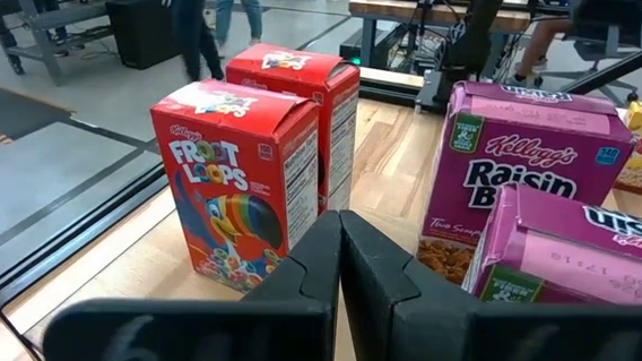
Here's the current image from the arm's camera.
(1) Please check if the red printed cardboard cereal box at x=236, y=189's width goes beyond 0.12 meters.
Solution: No.
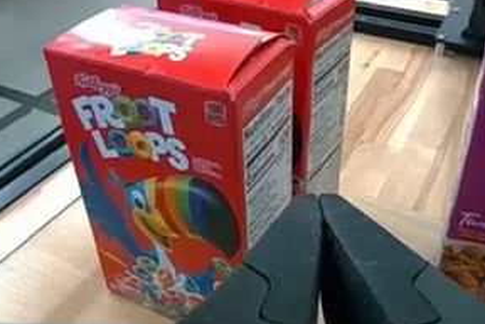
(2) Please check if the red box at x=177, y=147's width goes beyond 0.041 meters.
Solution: Yes.
